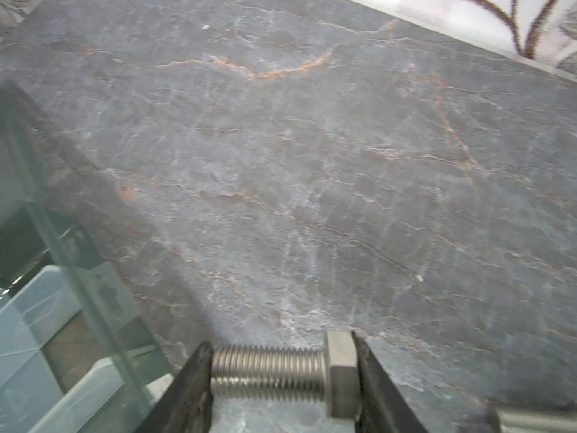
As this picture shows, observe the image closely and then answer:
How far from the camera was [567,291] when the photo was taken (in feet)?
0.56

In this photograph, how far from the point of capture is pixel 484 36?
24.6 centimetres

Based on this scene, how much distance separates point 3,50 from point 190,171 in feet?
1.00

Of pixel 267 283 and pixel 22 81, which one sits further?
pixel 22 81

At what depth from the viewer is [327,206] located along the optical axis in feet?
0.66

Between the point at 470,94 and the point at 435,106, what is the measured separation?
3.0 centimetres

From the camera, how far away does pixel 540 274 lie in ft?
0.58

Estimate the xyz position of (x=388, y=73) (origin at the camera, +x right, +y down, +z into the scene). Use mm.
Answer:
(89, -121, 230)

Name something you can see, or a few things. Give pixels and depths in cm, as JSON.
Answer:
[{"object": "silver screw", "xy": [266, 372], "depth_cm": 9.1}]

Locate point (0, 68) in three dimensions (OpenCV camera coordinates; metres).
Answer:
(-0.336, -0.161, 0.284)

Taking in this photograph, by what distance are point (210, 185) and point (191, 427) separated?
0.17m

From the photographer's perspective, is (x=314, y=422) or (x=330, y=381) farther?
(x=314, y=422)

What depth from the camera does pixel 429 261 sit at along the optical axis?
0.18 metres

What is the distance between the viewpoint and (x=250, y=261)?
19.6 centimetres

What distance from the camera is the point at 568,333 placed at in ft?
0.54

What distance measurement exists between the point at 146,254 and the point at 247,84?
6.69 inches

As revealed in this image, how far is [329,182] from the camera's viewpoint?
0.678 ft

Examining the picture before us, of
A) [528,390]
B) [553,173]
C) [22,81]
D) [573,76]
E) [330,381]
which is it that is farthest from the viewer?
[22,81]
